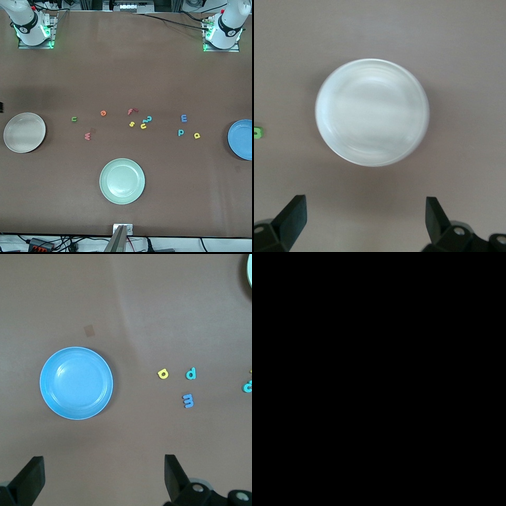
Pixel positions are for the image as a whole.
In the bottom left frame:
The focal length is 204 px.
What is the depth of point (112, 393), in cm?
57.3
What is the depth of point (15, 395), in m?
0.58
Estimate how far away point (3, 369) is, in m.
0.57
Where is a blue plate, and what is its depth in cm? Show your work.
Position in the image: (76, 383)
Endpoints: (40, 383), (112, 383)
Size in the image = 112 − 40 = 72 px
Physical size ≈ 19.8 cm
Distance from the camera = focal length × physical size / size in the image = 204 × 19.8 / 72 = 56.1 cm
